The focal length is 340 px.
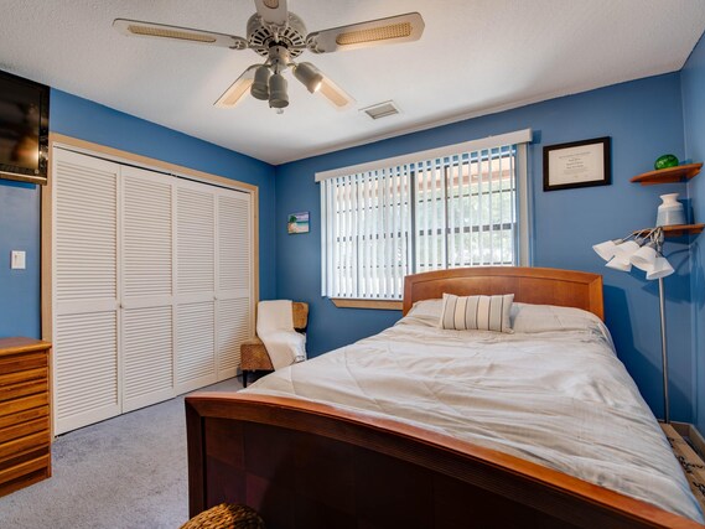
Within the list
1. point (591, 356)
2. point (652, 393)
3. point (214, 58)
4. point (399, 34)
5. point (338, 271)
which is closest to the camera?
point (399, 34)

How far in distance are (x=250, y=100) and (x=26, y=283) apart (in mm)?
2045

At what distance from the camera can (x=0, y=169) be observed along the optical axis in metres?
2.08

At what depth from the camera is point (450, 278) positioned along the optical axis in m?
2.99

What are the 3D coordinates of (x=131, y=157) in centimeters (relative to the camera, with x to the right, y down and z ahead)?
(-188, -91, 282)

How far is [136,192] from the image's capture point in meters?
2.88

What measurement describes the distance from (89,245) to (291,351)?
1895mm

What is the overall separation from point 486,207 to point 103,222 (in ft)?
10.4

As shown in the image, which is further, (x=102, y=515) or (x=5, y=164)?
(x=5, y=164)

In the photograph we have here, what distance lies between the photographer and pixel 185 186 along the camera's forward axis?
3.27 metres

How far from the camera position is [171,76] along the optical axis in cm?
228

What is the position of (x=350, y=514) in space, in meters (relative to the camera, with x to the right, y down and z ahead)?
(-0.01, 0.66, 0.90)

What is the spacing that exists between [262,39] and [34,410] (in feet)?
7.73

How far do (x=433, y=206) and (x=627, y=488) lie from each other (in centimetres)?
271

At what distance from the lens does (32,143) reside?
221cm

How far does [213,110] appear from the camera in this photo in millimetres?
2799

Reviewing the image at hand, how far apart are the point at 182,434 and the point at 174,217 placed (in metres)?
1.89

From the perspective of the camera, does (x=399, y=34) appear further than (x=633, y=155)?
No

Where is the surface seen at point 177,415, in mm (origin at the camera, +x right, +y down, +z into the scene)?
(-1433, 1235, 2738)

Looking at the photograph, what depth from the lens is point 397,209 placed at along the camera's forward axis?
3444mm

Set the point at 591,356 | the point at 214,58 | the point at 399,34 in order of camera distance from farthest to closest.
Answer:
the point at 214,58
the point at 591,356
the point at 399,34

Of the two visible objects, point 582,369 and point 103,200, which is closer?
point 582,369

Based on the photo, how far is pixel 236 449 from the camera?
1.13 metres
